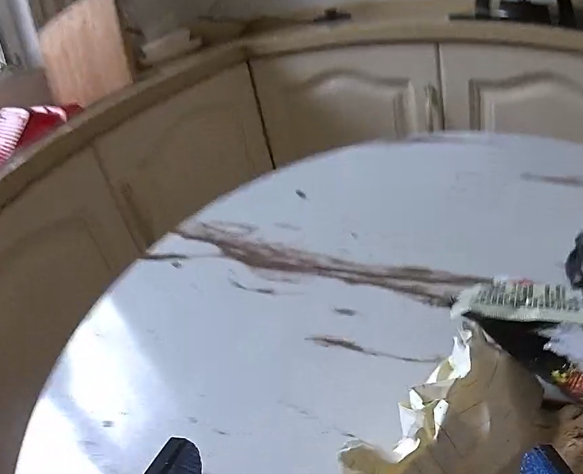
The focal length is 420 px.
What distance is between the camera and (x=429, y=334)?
0.587 feet

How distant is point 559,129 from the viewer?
2.334 feet

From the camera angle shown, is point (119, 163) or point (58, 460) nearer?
point (58, 460)

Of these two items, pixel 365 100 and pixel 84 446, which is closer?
pixel 84 446

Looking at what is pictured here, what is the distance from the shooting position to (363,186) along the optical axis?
320mm

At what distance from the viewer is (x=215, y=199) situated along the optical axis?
940 mm

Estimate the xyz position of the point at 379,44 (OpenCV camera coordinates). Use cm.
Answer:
(15.9, -40.0, 80.2)

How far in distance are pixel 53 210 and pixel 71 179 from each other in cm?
5.9

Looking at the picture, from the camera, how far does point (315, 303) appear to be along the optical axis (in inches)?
8.48

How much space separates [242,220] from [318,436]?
0.651 feet

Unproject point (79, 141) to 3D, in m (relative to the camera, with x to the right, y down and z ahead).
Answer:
(-0.347, -0.171, 0.631)

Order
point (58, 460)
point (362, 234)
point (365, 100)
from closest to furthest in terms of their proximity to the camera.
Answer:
point (58, 460) → point (362, 234) → point (365, 100)

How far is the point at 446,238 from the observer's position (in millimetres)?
240

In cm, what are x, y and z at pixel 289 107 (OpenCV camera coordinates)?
(-1.2, -30.6, 98.2)

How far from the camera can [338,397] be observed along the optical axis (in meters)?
0.160

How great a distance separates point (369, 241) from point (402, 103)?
26.95 inches

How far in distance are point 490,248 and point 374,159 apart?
0.159 metres

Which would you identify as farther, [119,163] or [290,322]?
[119,163]

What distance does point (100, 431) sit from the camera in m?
0.178

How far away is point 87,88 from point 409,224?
0.942 m

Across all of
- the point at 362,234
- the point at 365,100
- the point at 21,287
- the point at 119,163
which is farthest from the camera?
the point at 365,100

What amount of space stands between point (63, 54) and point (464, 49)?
0.910 m

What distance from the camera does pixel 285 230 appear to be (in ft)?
0.946
